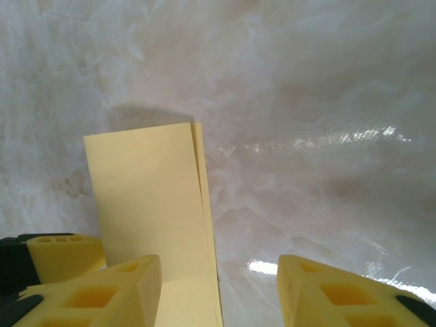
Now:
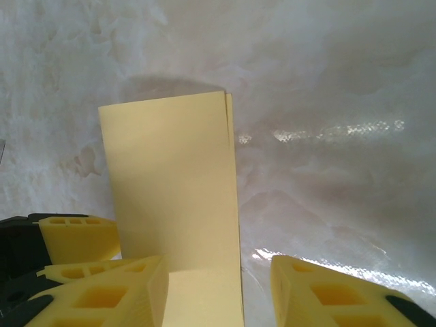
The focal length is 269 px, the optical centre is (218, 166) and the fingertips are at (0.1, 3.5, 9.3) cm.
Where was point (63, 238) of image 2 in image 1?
[49, 256]
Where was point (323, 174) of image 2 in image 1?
[280, 191]
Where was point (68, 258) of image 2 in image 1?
[54, 275]
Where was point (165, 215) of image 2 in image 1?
[147, 232]
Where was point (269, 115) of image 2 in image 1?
[233, 140]
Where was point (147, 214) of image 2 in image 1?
[130, 232]
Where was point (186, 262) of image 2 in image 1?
[164, 275]
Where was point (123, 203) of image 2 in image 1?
[108, 222]
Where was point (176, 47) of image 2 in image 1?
[153, 80]
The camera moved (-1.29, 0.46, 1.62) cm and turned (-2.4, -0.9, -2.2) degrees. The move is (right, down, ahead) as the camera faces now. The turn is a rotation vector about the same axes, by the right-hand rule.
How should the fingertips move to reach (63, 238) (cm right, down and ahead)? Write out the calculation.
Same point in image 1: (49, 256)
Lens distortion: small
Without the rotation = (49, 256) rotated by (2.4, 0.9, 2.2) degrees = (54, 237)
Shift in x = 54 − 63 = -9 px, too small to triangulate
Estimated depth ≈ 17.0 cm
Right of the camera = (x − centre x) × depth / focal length = (63 − 218) × 17.0 / 269 = -9.8 cm
Down from the camera = (y − centre y) × depth / focal length = (238 − 166) × 17.0 / 269 = 4.6 cm
From the fingertips = (right, down, depth) − fingertips = (-9.8, 4.6, 17.0) − (0.1, 3.5, 9.3) = (-9.9, 1.1, 7.7) cm
Between the fingers? no
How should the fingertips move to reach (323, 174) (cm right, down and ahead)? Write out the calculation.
Same point in image 1: (280, 191)
Lens distortion: small
Without the rotation = (280, 191) rotated by (2.4, 0.9, 2.2) degrees = (283, 182)
Shift in x = 283 − 323 = -40 px
Pixels from centre = 283 − 218 = 65 px
Depth = (focal length × move right − pixels from centre × move ahead) / shift = (269 × (-1.29) − 65 × 1.62) / (-40) = (-347.01 − 105.3) / (-40) = -452.31 / (-40) = 11.3 cm
Right of the camera = (x − centre x) × depth / focal length = (323 − 218) × 11.3 / 269 = 4.4 cm
Down from the camera = (y − centre y) × depth / focal length = (174 − 166) × 11.3 / 269 = 0.3 cm
From the fingertips = (right, down, depth) − fingertips = (4.4, 0.3, 11.3) − (0.1, 3.5, 9.3) = (4.3, -3.2, 2.0) cm
Between the fingers? no
